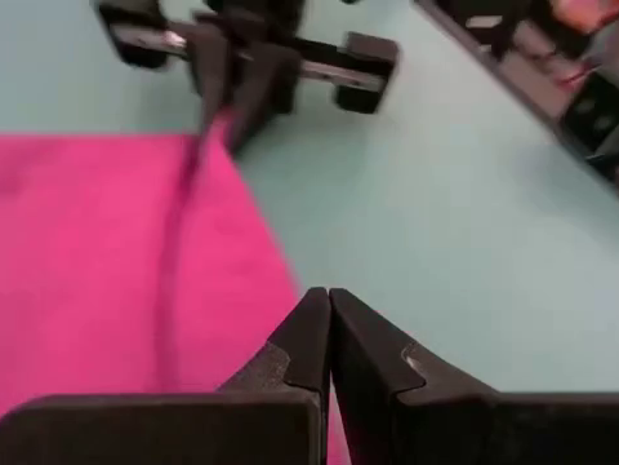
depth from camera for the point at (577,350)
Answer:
roughly 18.3 cm
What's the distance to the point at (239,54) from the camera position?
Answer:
roughly 25.1 cm
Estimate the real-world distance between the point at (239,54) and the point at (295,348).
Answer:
roughly 22.4 cm
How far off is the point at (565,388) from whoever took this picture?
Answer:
roughly 16.9 cm
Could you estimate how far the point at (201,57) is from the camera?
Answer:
roughly 24.7 cm
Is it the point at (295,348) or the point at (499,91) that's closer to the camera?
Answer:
the point at (295,348)
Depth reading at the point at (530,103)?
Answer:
roughly 31.8 cm
